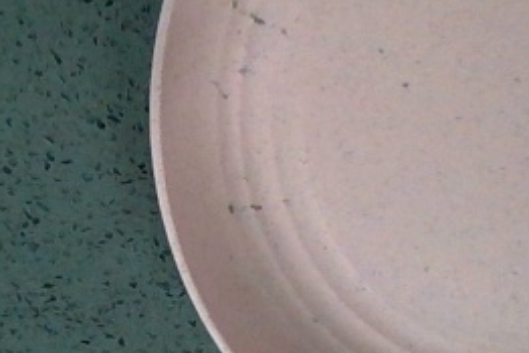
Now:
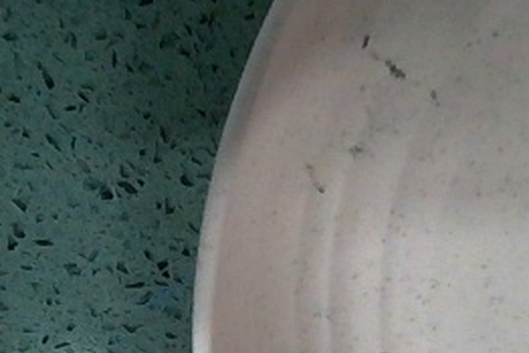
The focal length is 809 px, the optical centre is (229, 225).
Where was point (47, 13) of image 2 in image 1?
[45, 20]
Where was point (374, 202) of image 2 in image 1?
[259, 102]
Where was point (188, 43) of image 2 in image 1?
[133, 25]
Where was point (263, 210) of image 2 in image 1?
[190, 107]
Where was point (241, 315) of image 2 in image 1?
[187, 171]
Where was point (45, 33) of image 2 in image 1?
[46, 32]
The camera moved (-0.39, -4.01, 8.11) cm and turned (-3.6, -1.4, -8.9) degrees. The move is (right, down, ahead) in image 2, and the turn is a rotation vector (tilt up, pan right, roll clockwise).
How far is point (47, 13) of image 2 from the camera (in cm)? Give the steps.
In image 1: (45, 20)
Lens distortion: small
Corrected for the turn = (45, 20) rotated by (3.6, 1.4, 8.9) degrees = (101, -59)
Shift in y = -59 − 13 = -72 px
Pixels from centre = -59 − 225 = -284 px
Depth = (focal length × move down − pixels from centre × move ahead) / shift = (809 × (-4.01) − (-284) × 8.11) / (-72) = (-3244.09 − (-2303.24)) / (-72) = -940.85 / (-72) = 13.1 cm
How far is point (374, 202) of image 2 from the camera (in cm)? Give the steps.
In image 1: (259, 102)
Lens distortion: small
Corrected for the turn = (259, 102) rotated by (3.6, 1.4, 8.9) degrees = (302, 57)
Shift in y = 57 − 202 = -145 px
Pixels from centre = 57 − 225 = -168 px
Depth = (focal length × move down − pixels from centre × move ahead) / shift = (809 × (-4.01) − (-168) × 8.11) / (-145) = (-3244.09 − (-1362.48)) / (-145) = -1881.61 / (-145) = 13.0 cm
